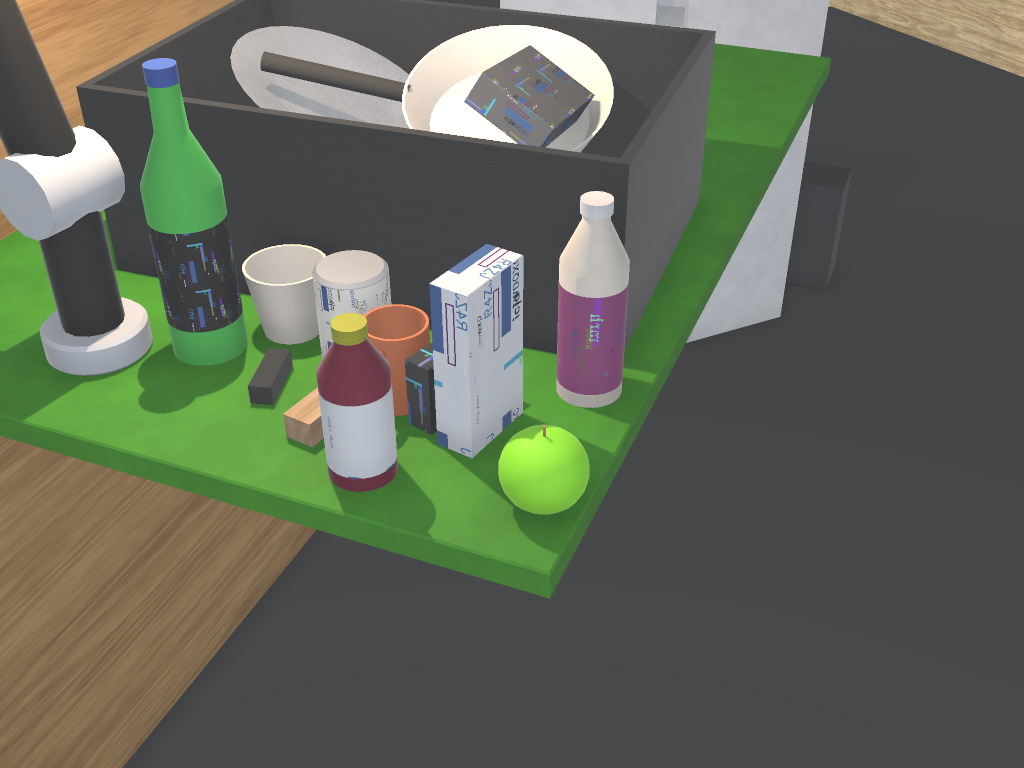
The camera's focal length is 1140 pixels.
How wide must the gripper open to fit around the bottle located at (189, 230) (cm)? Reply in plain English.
About 7.5 cm.

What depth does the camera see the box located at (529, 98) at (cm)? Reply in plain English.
118.9 cm.

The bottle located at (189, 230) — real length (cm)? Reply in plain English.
30.5 cm or so.

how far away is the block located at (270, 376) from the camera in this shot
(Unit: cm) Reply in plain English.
Approximately 111.4 cm.

